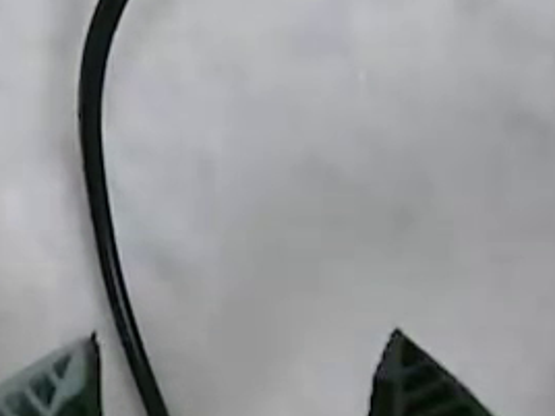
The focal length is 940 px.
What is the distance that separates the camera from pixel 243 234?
0.137 m

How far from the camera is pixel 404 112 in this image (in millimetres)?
135

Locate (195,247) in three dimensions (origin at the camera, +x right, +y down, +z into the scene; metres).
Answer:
(-0.012, 0.006, 0.137)

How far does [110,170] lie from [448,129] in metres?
0.048

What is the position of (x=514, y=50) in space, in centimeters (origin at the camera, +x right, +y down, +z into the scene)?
(3.2, -2.1, 13.4)

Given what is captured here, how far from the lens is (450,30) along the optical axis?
0.134 m

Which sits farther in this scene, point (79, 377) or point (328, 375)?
point (328, 375)

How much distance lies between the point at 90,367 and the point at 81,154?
33 millimetres

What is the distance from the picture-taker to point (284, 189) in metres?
0.136

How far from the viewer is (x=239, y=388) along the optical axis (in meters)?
0.139

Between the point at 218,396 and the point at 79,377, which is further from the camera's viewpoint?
the point at 218,396

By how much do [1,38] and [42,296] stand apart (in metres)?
0.039

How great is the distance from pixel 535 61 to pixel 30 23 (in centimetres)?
7.1

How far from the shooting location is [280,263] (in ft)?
0.449

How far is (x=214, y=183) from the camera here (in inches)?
5.37

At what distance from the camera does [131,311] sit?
5.41 inches

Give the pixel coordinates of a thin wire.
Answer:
[98, 156]
